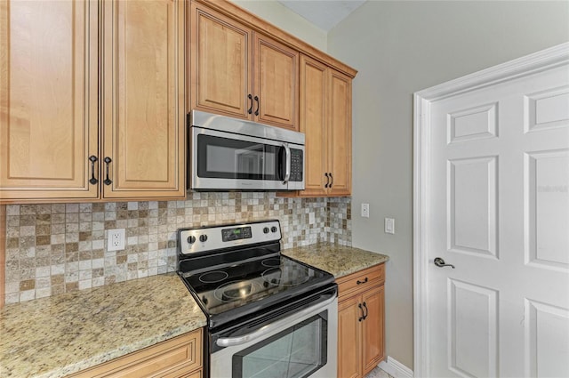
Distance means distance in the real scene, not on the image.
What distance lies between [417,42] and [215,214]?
1.89 metres

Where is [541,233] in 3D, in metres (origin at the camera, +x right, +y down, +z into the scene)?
(1.35, 0.23, 1.30)

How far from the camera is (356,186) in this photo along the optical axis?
217 cm

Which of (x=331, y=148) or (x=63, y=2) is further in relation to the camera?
(x=331, y=148)

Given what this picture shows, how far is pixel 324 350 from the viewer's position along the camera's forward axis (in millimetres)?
1476

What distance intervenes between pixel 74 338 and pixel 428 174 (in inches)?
81.1

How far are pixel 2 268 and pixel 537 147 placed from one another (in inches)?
105

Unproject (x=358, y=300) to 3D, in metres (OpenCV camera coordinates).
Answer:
(0.53, 0.79, 1.76)

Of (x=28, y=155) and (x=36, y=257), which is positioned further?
(x=36, y=257)

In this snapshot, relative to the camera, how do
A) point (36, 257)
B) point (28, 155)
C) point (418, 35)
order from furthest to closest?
1. point (418, 35)
2. point (36, 257)
3. point (28, 155)

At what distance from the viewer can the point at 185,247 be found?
155 cm

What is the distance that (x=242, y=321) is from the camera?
1128mm

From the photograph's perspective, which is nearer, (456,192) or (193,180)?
(193,180)

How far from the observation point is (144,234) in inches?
58.0

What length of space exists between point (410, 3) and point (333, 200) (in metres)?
1.63

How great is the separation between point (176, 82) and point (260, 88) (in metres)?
0.53

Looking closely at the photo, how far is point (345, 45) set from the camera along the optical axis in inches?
89.6

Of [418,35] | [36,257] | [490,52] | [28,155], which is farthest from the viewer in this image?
[418,35]

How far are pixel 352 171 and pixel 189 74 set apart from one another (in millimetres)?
1478

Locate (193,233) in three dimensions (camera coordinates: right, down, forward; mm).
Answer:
(-587, 286, 1599)

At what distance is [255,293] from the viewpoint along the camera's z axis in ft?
4.22

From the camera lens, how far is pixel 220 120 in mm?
1369

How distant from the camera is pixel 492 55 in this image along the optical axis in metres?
1.43
